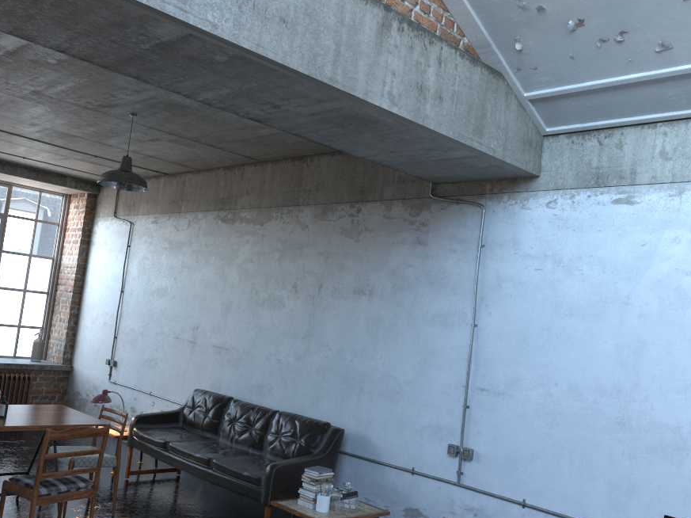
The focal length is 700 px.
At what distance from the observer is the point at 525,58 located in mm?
5257

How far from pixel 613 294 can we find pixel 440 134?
5.90ft

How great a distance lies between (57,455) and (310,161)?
13.5 ft

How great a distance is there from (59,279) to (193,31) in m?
9.52

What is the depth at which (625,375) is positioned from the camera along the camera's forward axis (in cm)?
515

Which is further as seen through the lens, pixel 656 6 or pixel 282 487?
pixel 282 487

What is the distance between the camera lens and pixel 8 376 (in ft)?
35.1

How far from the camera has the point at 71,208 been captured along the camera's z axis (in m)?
12.1

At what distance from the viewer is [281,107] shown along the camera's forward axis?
473cm

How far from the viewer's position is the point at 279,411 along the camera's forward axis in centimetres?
740

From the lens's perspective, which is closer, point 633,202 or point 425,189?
point 633,202

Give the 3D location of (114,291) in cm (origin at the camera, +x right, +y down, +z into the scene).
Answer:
(-359, 50, 1089)

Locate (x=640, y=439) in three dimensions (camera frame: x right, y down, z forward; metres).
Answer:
(2.09, 1.28, 5.01)

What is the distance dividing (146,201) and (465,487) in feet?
22.1

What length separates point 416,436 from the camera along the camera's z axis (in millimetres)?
6399

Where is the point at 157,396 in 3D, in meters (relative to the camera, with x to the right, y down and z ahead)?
(-2.54, 1.86, 9.52)

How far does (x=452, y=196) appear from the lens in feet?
21.3

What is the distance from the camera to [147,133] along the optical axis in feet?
25.9

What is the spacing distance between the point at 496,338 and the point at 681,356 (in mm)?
1494

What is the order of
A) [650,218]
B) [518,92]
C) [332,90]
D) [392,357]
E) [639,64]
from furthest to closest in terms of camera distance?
[392,357] → [518,92] → [650,218] → [639,64] → [332,90]

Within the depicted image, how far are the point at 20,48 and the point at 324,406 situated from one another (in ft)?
14.2

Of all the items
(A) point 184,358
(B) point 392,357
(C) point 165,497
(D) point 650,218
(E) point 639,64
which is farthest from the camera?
(A) point 184,358

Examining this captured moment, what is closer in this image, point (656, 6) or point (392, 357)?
point (656, 6)
